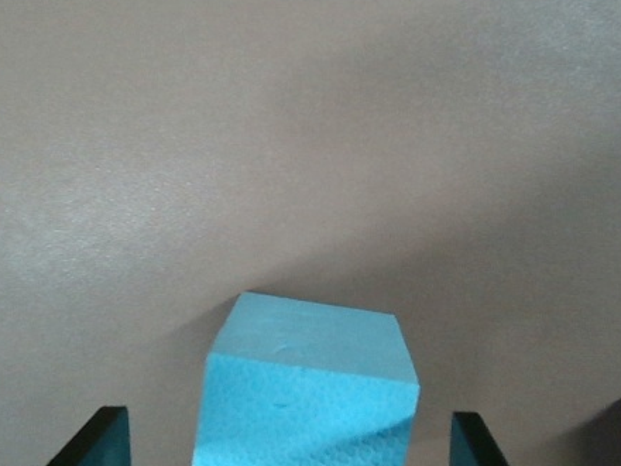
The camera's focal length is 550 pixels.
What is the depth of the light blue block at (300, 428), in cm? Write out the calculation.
Actual size ≈ 5.8 cm
Opposite edges: (200, 413), (407, 446)
Size in pixels = √((407 − 200)² + (446 − 413)²) = 210 px
Depth = focal length × actual size / size in pixels = 550 × 5.8 / 210 = 15.2 cm
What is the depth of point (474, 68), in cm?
19.4
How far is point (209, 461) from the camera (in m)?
0.154
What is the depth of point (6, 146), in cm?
20.1
